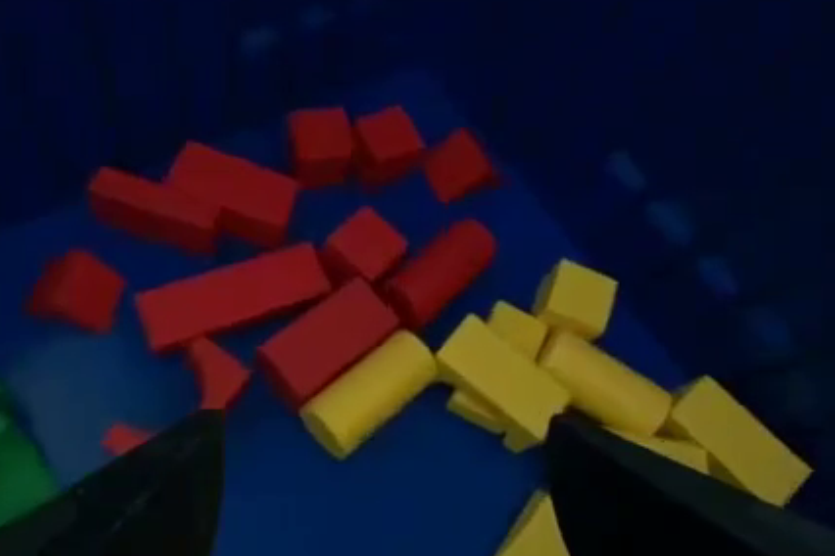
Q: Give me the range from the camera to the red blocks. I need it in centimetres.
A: ~30.1 centimetres.
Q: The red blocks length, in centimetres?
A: ~8.9 centimetres.
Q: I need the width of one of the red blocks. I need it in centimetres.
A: ~3.0 centimetres.
